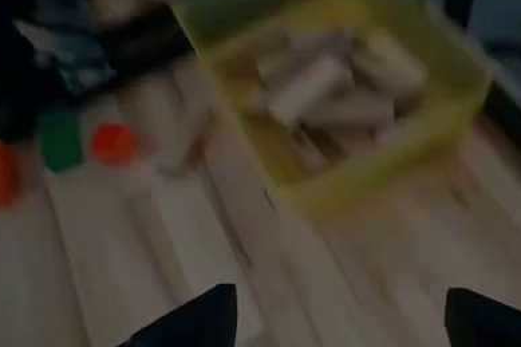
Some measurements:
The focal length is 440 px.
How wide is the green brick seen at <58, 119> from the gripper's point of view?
Around 3.9 cm across.
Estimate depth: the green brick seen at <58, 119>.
Close to 44.8 cm.
